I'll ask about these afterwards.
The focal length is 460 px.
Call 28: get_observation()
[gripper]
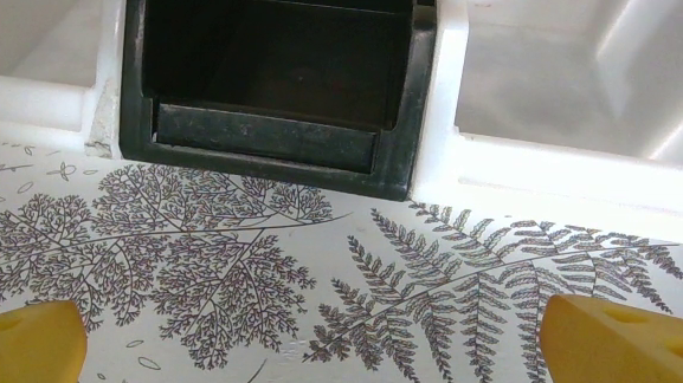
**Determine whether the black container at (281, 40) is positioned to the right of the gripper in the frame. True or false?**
false

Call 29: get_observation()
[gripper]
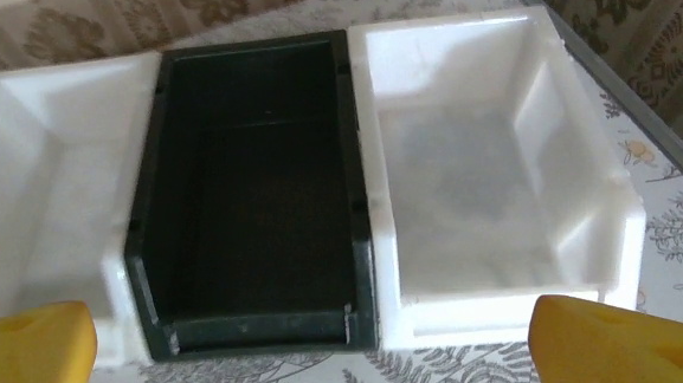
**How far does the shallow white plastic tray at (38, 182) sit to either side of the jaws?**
left 194 millimetres

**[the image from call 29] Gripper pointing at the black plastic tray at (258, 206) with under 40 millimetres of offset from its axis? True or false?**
false

